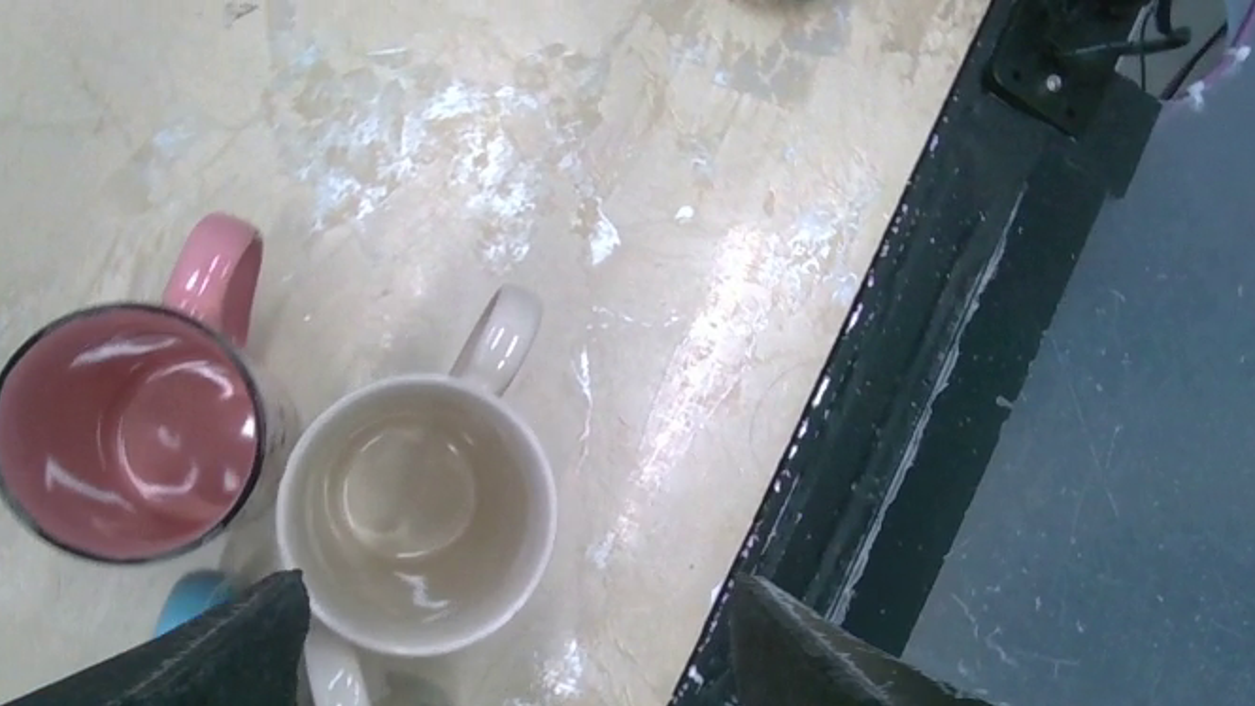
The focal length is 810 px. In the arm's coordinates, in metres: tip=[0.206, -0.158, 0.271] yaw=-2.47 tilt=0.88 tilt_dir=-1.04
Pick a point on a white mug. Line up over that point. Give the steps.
White mug: pixel (418, 480)
Going straight down, the gripper lands at: (453, 524)
Gap right in the picture ≈ -0.017 m
Gap up in the picture ≈ 0.021 m
Picture right, in the arm's axes = (cos(yaw), sin(yaw)) = (cos(-2.47), sin(-2.47)) = (-0.783, -0.622)
Picture up, in the arm's axes = (-sin(yaw), cos(yaw)) = (0.622, -0.783)
Move = gap right × picture right + gap up × picture up = -0.017 × (-0.783, -0.622) + 0.021 × (0.622, -0.783) = (0.026, -0.006) m
New position = tip + move = (0.206, -0.158) + (0.026, -0.006) = (0.232, -0.164) m
Length of the move = √(0.026² + (-0.006)²) = 0.027 m
Lined up before moving (within 0.02 m)? 0.027 ≥ 0.02, so no
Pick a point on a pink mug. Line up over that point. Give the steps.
Pink mug: pixel (140, 429)
Going straight down, the gripper lands at: (453, 524)
Gap right in the picture ≈ -0.142 m
Gap up in the picture ≈ 0.044 m
Picture right, in the arm's axes = (cos(yaw), sin(yaw)) = (cos(-2.47), sin(-2.47)) = (-0.783, -0.622)
Picture up, in the arm's axes = (-sin(yaw), cos(yaw)) = (0.622, -0.783)
Move = gap right × picture right + gap up × picture up = -0.142 × (-0.783, -0.622) + 0.044 × (0.622, -0.783) = (0.139, 0.054) m
New position = tip + move = (0.206, -0.158) + (0.139, 0.054) = (0.345, -0.104) m
Length of the move = √(0.139² + 0.054²) = 0.149 m
Lined up before moving (within 0.02 m)? 0.149 ≥ 0.02, so no
